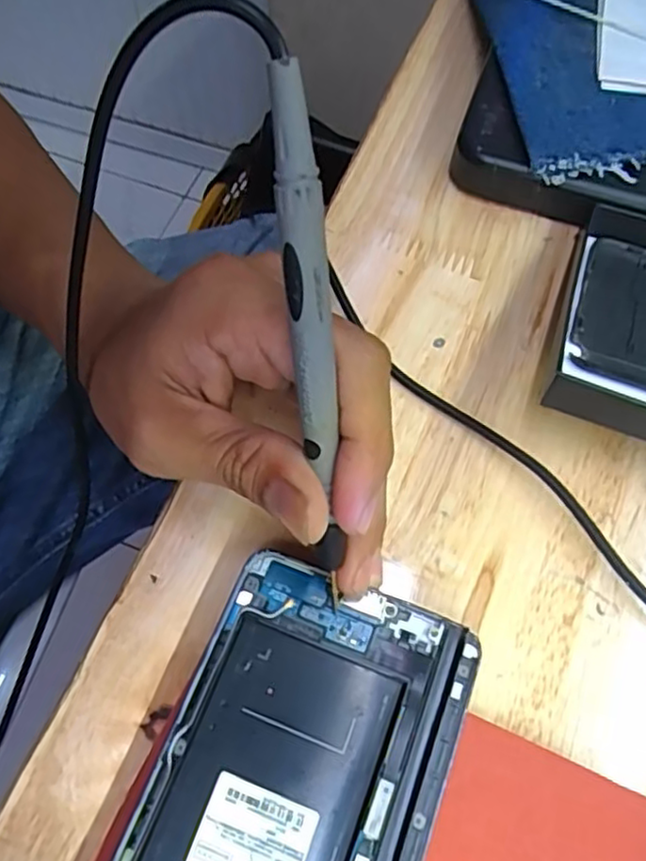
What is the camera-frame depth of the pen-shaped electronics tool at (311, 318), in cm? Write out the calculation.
Opposite edges: (290, 55), (332, 580)
Physical size across the line of sight ≈ 13.2 cm
Size in pixels = √((332 - 290)² + (580 - 55)²) = 527 px
Focal length ≈ 670 px
Distance = focal length · physical size / size in pixels = 670 · 13.2 / 527 = 16.8 cm
